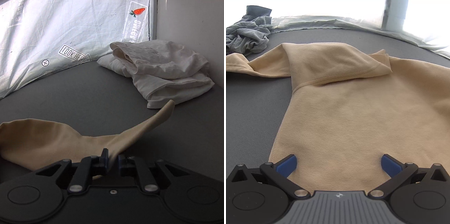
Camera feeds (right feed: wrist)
[request] What's the distance from my viewpoint to the dark grey table at <239, 110>?
[reply] 0.191 meters
[request] Looking at this photo, what's the depth of the beige sweatshirt at <365, 112>?
[reply] 0.176 meters
[request] What's the camera depth reading for the point at <349, 93>?
[reply] 0.193 meters
[request] Now determine: the point at <280, 53> or the point at <336, 46>, which is farther from the camera?
[reply] The point at <280, 53>
[request] Estimate depth: the point at <315, 189>.
[reply] 0.120 meters
